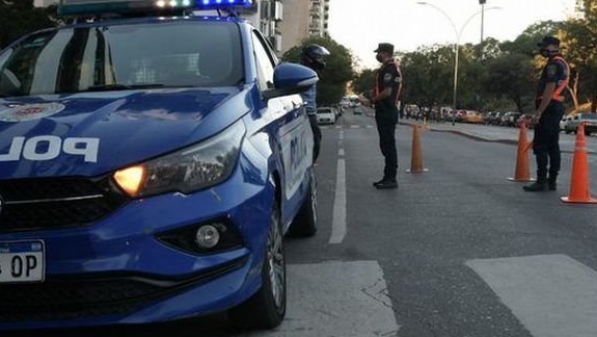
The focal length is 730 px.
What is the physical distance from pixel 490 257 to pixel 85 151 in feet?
11.4

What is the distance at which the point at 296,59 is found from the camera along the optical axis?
6941 cm

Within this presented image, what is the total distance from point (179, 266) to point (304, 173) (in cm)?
280

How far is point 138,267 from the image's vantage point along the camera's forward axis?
2952mm

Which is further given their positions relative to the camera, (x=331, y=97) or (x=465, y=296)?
(x=331, y=97)

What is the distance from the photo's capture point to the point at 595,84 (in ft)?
175

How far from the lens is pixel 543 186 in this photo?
30.4 feet

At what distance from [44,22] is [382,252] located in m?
21.7

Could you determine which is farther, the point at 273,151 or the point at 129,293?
the point at 273,151

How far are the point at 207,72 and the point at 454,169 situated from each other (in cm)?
885

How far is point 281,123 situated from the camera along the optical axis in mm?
4669

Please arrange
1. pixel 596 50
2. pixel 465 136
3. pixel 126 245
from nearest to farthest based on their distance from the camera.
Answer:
pixel 126 245 → pixel 465 136 → pixel 596 50

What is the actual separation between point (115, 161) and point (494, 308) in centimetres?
240

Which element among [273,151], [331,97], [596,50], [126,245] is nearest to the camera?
[126,245]

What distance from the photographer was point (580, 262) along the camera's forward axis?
5.33m

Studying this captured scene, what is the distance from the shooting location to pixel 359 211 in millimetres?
7757

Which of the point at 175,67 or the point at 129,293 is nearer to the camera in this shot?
the point at 129,293

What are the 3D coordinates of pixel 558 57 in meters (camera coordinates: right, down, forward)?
(3.20, -1.36, 9.10)

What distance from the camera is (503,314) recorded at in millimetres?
4109

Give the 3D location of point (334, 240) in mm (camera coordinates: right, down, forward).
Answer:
(310, 617, 6205)

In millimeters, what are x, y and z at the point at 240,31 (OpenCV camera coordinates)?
(-374, -876, 4661)

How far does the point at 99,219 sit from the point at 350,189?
693 centimetres

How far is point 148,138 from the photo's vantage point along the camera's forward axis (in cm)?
314
